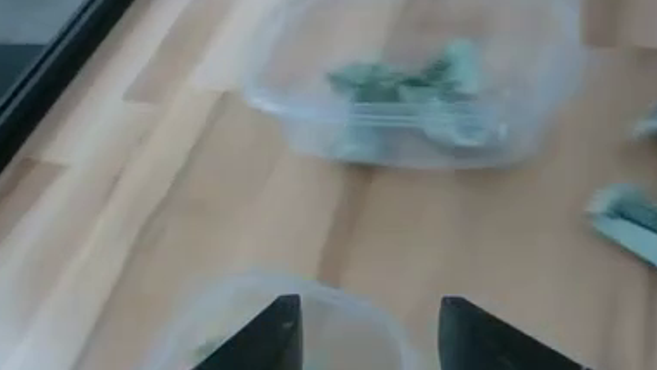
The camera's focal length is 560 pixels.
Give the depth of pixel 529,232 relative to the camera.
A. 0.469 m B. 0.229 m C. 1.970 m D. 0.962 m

B

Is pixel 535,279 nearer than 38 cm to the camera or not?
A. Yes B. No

A

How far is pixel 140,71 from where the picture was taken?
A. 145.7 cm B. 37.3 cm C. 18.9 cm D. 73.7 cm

B

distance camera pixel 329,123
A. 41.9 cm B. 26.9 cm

B

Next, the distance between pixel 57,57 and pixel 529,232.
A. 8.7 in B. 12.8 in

B

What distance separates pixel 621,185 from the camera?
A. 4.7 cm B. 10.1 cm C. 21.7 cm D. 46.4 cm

C

